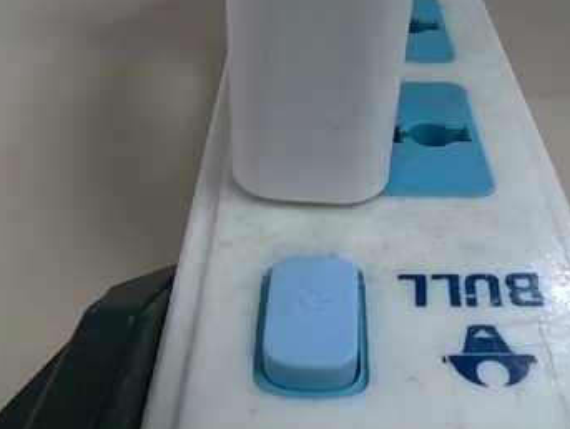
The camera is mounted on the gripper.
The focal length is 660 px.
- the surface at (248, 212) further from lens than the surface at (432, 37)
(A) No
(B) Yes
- A
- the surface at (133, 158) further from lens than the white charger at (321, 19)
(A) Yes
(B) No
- A
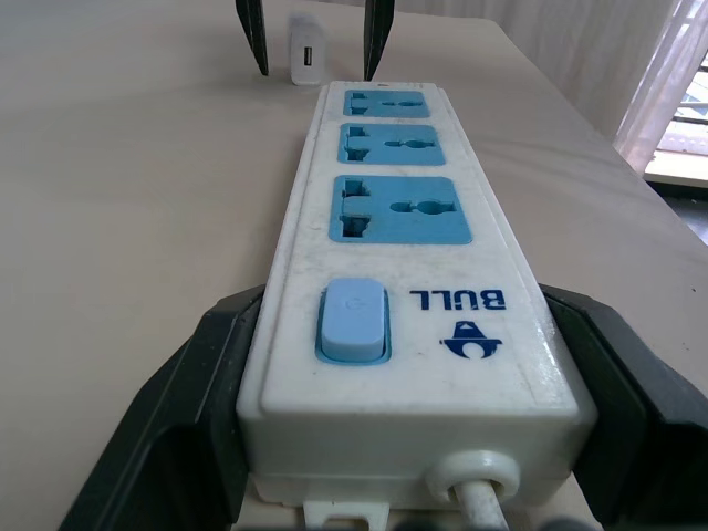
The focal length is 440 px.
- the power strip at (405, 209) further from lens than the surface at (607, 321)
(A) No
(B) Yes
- B
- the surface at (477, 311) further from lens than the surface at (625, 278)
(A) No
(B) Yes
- A
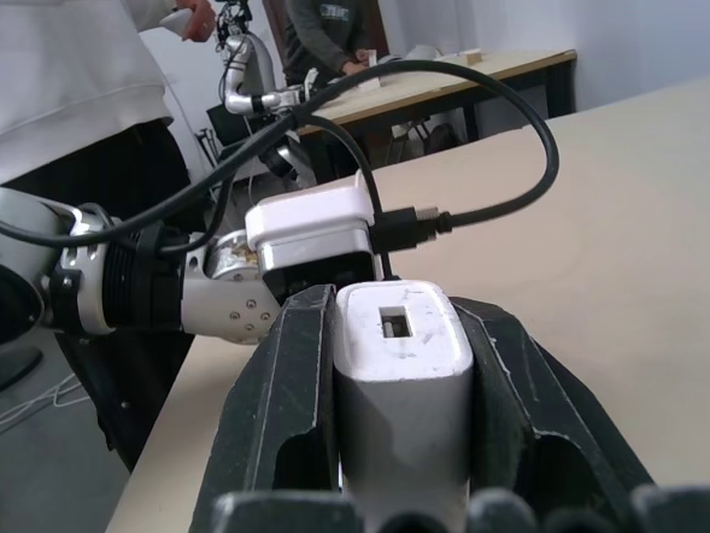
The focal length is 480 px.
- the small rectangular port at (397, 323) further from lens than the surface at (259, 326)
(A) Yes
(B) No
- B
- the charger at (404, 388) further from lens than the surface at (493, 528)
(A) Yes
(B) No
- A
